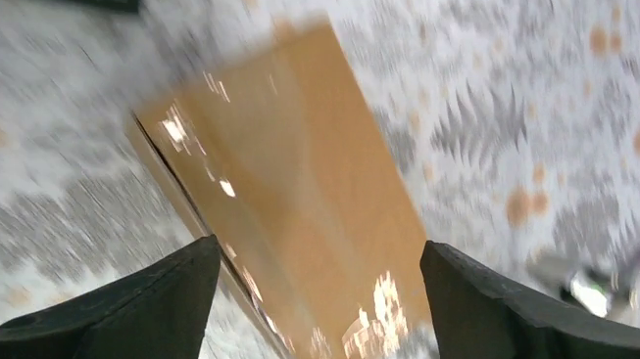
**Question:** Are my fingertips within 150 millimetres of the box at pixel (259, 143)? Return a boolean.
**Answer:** True

